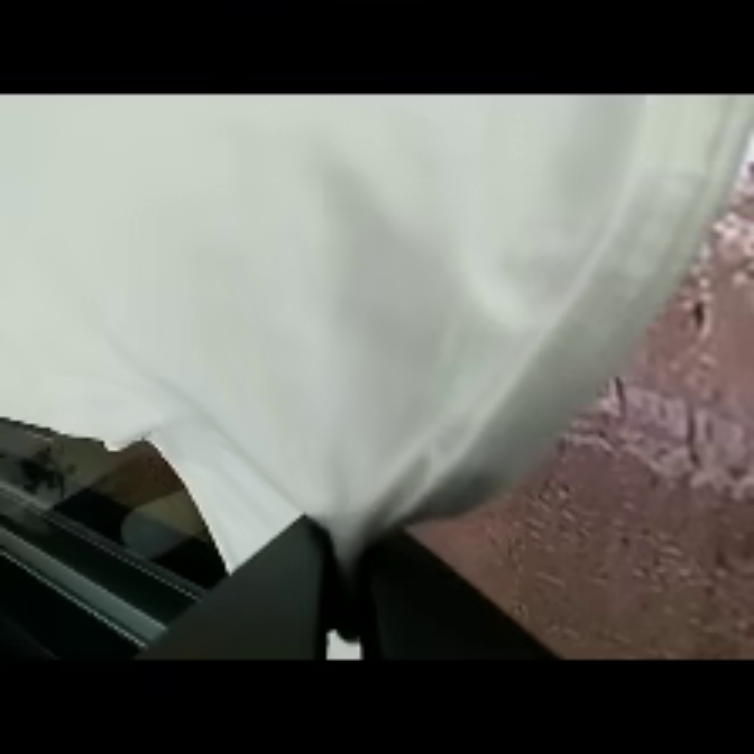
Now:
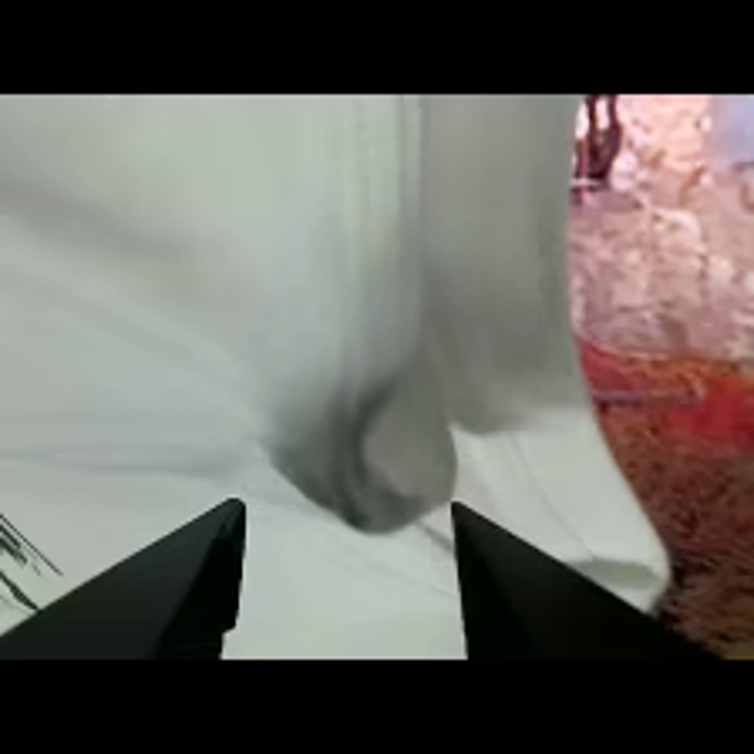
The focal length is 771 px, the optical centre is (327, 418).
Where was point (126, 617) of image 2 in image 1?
on the gripper
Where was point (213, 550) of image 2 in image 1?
on the gripper
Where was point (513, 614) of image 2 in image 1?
on the gripper
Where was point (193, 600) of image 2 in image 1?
on the gripper
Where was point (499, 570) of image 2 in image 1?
on the gripper
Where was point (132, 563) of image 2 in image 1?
on the gripper
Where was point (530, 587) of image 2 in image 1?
on the gripper
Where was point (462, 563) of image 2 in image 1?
on the gripper
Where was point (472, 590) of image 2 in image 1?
on the gripper
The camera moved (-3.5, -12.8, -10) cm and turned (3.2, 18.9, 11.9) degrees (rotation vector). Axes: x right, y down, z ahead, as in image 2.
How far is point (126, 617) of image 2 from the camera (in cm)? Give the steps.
In image 1: it moves with the camera, so can't triangulate
Depth by eye ~ 10.8 cm
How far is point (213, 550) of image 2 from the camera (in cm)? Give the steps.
In image 1: it moves with the camera, so can't triangulate
Depth by eye ~ 13.7 cm
